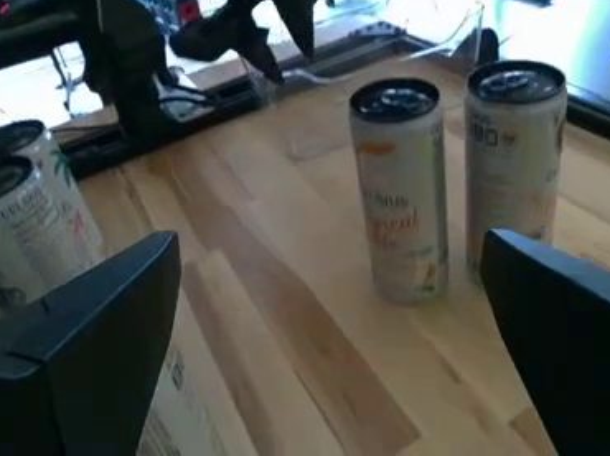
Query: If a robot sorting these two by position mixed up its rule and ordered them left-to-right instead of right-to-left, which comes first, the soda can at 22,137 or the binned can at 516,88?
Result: The soda can
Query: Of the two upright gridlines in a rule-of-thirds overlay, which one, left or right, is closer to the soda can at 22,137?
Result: Left
